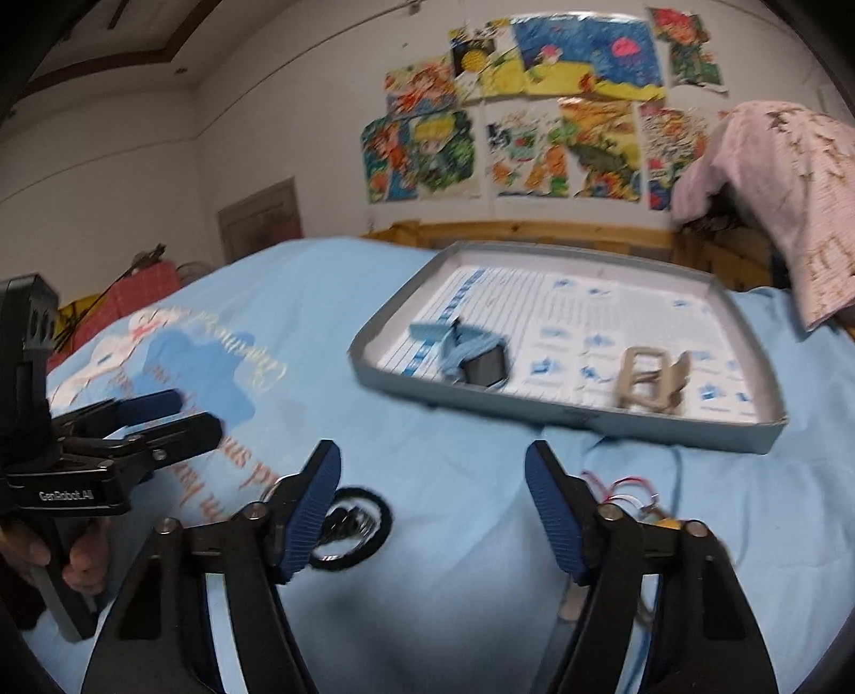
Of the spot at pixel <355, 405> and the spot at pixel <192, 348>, the spot at pixel <192, 348> is higher.
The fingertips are fifty millimetres off the bed.
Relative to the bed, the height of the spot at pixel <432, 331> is twenty-six millimetres.
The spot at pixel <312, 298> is fifty-one millimetres above the bed.
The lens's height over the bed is one hundred forty-one millimetres.
